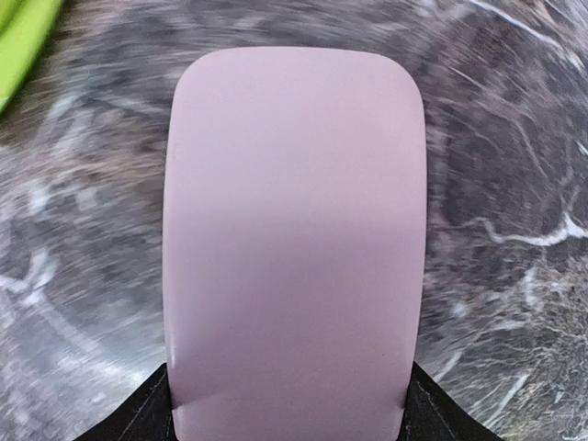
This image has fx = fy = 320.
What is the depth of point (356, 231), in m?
0.075
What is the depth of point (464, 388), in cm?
11.8
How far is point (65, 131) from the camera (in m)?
0.117
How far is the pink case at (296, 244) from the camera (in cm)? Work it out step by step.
True size ≈ 6.6 cm
Opposite edges: (163, 244), (424, 244)
Apparent size = 424 - 163 = 261 px
Depth = focal length · true size / apparent size = 320 · 6.6 / 261 = 8.1 cm
